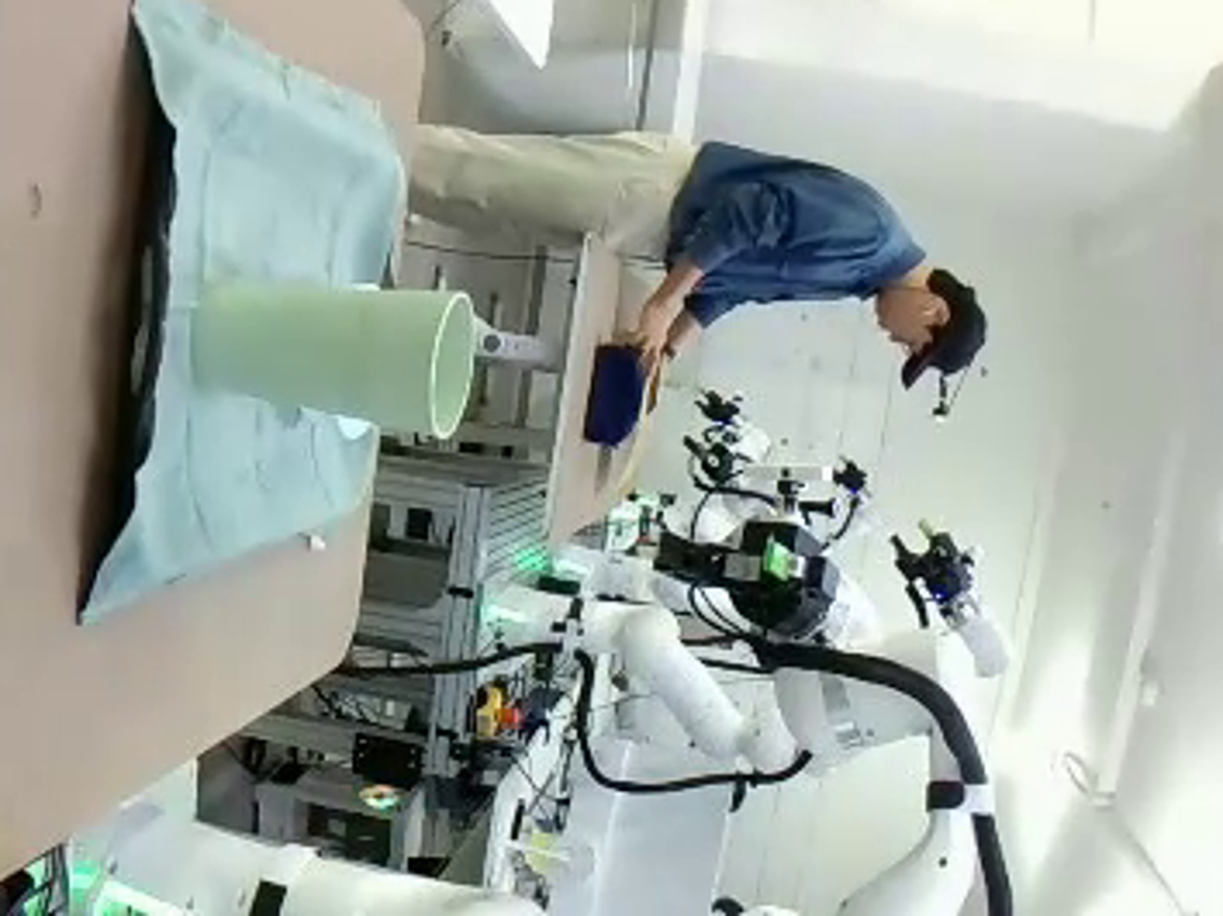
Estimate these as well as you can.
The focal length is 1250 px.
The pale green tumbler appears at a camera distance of 69cm.
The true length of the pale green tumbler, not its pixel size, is 17cm.
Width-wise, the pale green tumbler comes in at 7cm.
